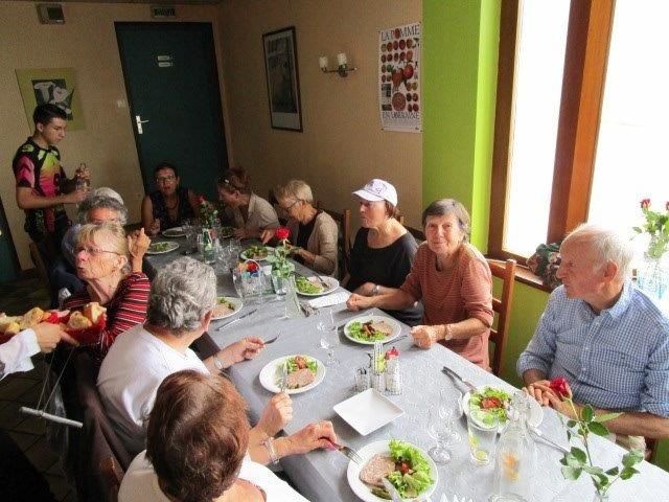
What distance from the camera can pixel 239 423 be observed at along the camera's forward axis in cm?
89

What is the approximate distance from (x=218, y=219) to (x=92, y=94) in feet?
8.62

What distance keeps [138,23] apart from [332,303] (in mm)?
4406

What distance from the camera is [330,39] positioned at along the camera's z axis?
3.56 meters

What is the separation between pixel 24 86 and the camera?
445 centimetres

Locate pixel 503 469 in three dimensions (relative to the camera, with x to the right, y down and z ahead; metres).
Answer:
(0.38, 0.49, 1.03)

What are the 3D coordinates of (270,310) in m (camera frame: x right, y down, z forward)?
(-0.29, 0.27, 2.10)

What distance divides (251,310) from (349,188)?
191cm

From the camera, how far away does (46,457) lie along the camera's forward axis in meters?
2.37

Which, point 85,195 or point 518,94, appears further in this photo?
point 85,195

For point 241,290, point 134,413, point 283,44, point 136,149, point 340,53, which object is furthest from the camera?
point 136,149

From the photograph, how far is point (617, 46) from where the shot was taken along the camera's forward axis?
2020mm

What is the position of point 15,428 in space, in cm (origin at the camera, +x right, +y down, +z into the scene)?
(-179, 99, 259)

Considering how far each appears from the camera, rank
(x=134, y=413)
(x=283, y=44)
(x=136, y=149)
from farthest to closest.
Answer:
(x=136, y=149), (x=283, y=44), (x=134, y=413)

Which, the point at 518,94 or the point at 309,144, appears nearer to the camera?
the point at 518,94

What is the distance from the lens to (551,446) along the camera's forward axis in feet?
3.87

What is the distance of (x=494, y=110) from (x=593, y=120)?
0.50 m

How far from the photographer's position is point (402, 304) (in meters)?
2.20

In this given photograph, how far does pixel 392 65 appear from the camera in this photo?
297cm

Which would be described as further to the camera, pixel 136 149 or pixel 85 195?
pixel 136 149

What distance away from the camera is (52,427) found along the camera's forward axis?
59.4 inches

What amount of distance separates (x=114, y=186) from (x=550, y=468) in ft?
16.9

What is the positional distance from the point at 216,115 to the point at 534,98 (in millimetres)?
4154
